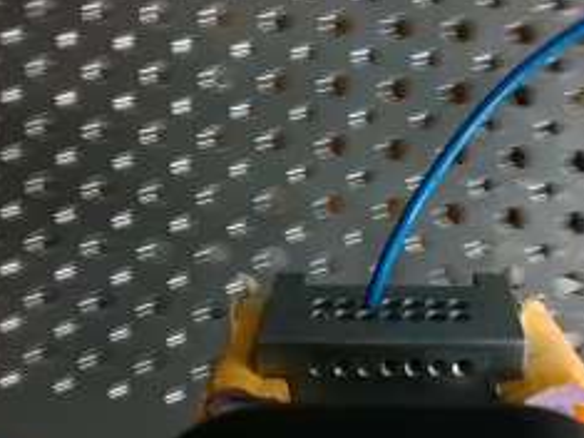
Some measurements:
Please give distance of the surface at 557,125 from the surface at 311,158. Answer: About 8.1 cm apart.
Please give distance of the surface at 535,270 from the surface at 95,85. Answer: About 16.0 cm apart.
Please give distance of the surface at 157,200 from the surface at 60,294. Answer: About 4.8 cm apart.
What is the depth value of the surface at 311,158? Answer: Estimated at 25.0 cm.
